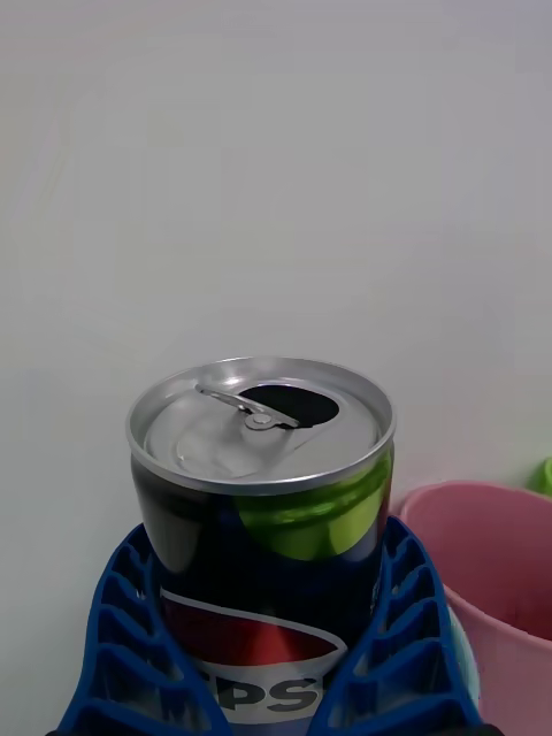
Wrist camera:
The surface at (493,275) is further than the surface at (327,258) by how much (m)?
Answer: 0.057 metres
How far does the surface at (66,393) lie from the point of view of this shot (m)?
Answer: 0.226 metres
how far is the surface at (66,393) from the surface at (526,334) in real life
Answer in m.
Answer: 0.328 metres
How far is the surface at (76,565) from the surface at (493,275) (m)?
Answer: 0.328 metres
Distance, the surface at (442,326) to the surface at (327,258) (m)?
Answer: 0.106 metres
